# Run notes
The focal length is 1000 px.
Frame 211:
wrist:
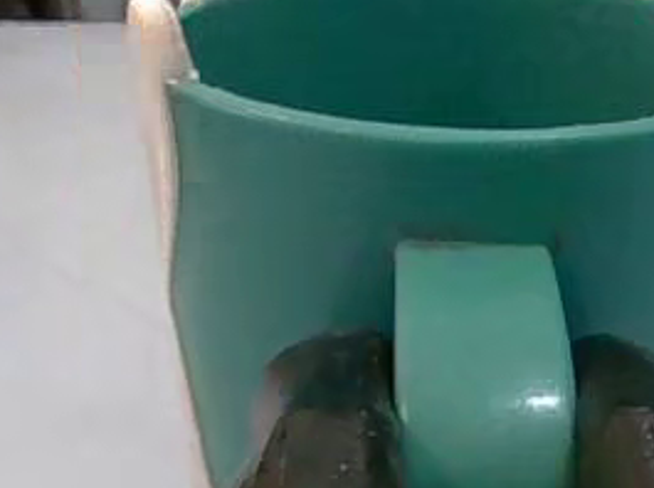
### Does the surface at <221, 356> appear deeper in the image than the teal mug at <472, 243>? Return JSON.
{"value": true}

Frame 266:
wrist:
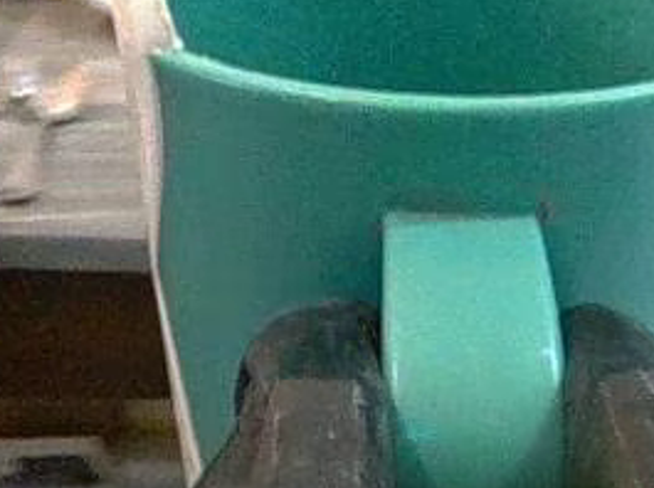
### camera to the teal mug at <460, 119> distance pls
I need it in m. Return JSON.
{"value_m": 0.088}

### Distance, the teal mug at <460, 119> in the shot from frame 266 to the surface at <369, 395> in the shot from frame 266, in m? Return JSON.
{"value_m": 0.027}

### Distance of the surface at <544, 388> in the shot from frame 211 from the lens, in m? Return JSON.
{"value_m": 0.079}

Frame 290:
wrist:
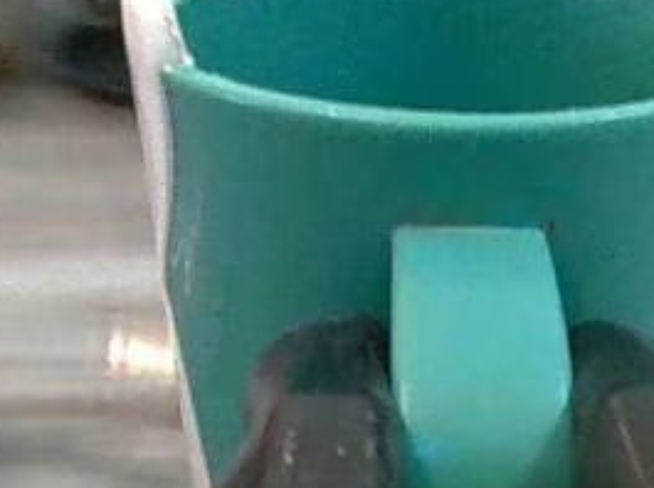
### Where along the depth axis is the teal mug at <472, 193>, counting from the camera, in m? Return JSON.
{"value_m": 0.093}

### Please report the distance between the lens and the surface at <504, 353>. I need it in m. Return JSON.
{"value_m": 0.079}

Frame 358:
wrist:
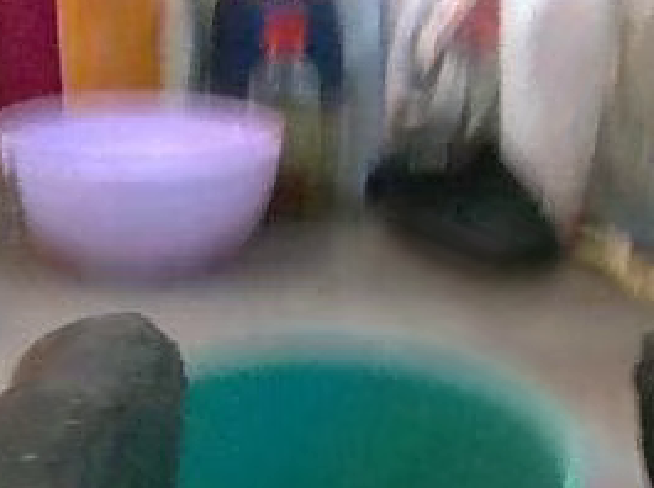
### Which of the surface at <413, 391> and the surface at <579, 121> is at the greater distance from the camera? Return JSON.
{"value": "surface at <579, 121>"}

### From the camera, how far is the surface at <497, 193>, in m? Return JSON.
{"value_m": 0.506}

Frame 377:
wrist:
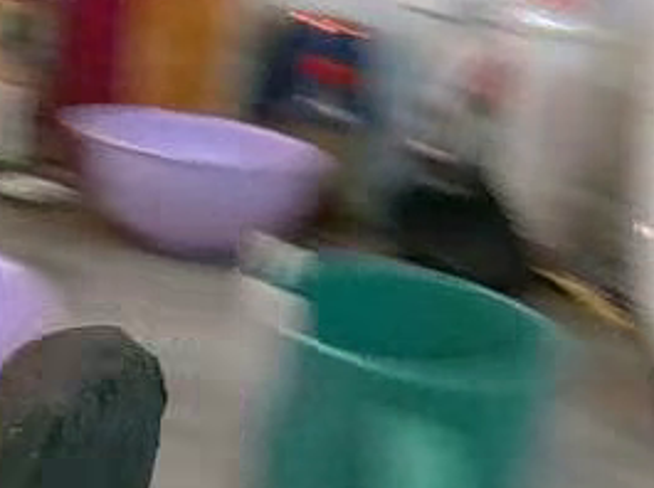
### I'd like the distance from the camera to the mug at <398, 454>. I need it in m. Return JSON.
{"value_m": 0.224}

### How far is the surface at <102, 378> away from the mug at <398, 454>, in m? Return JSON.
{"value_m": 0.148}

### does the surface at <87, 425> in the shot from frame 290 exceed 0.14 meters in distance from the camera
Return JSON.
{"value": true}

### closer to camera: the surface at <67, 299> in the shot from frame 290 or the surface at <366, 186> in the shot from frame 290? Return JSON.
{"value": "surface at <366, 186> in the shot from frame 290"}

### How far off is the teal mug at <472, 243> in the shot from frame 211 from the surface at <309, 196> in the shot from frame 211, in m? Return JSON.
{"value_m": 0.017}

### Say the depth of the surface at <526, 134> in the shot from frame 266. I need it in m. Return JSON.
{"value_m": 0.089}

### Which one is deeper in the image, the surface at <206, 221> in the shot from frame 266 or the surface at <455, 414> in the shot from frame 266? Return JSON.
{"value": "surface at <206, 221> in the shot from frame 266"}

